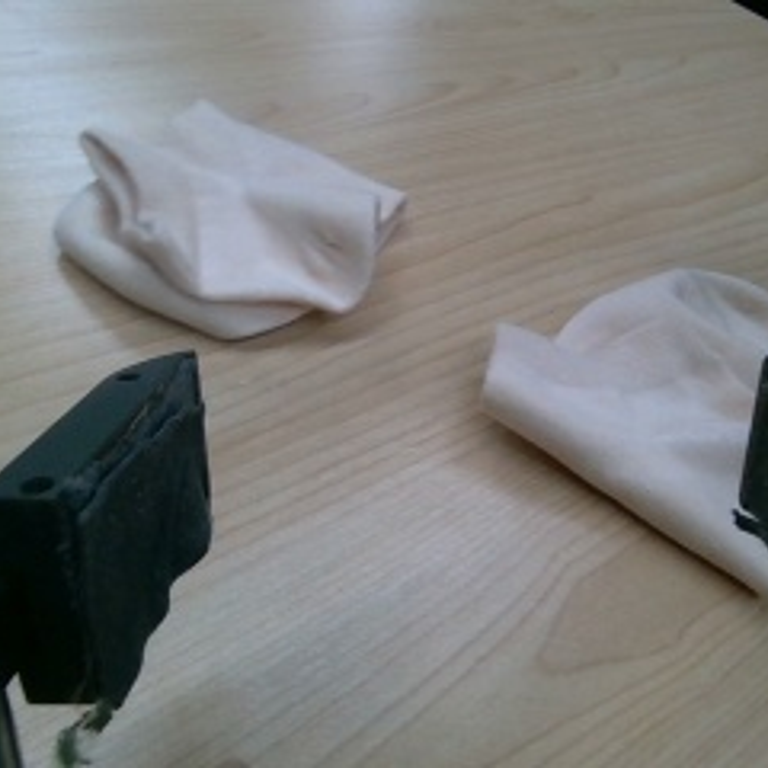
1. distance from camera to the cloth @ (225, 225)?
7.7 in
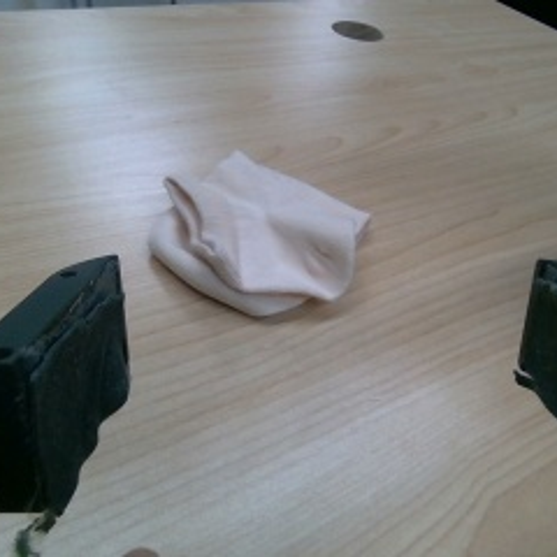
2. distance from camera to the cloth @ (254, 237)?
8.7 in
